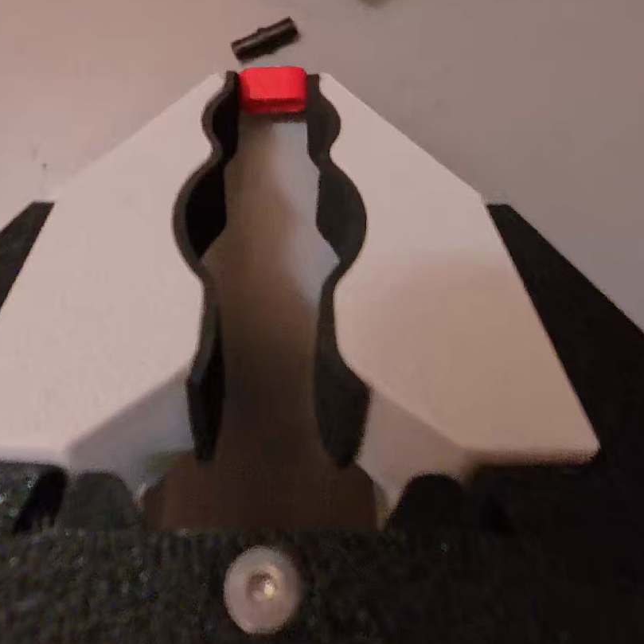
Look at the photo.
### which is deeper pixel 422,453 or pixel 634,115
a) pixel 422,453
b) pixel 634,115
b)

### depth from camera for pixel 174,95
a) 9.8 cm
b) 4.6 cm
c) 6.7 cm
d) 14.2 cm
d)

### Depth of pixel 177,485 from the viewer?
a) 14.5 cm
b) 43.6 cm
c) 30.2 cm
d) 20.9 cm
a)

